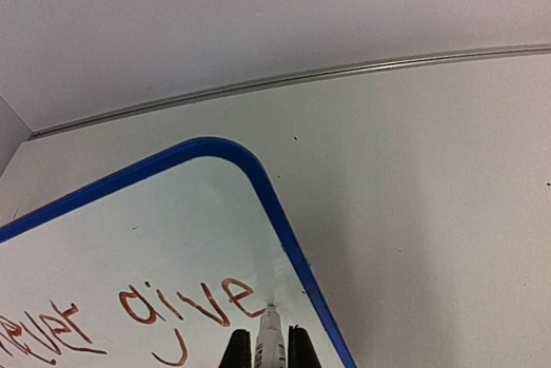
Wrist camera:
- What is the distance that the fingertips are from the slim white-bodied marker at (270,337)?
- About 0.9 cm.
